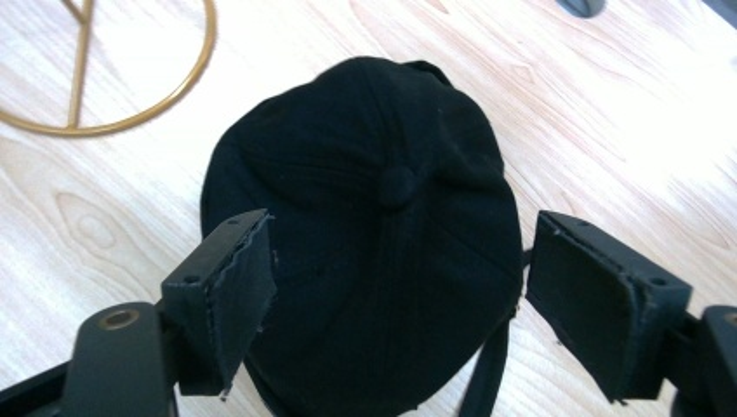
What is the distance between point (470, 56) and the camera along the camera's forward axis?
0.284 meters

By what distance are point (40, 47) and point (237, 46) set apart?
0.119 m

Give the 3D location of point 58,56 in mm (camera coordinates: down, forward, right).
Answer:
(-96, 237, -196)

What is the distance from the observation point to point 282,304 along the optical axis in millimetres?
161

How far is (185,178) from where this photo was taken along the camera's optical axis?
0.233 m

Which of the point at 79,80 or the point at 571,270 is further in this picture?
the point at 79,80

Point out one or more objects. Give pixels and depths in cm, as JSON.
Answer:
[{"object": "black fabric baseball cap", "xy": [374, 209], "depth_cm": 15.4}]

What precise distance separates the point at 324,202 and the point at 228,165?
0.186ft

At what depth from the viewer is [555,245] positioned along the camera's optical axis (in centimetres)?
8.5

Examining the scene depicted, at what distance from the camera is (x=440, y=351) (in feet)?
0.531

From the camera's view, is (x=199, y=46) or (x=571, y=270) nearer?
(x=571, y=270)

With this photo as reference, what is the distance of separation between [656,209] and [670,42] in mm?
151

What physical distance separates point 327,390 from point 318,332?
1.01 inches

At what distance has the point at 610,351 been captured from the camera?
69 millimetres

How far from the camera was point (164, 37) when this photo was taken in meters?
0.250

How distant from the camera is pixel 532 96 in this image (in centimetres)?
28.5

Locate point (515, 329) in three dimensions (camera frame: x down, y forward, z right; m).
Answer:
(0.079, 0.246, 0.097)

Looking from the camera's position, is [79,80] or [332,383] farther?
[79,80]
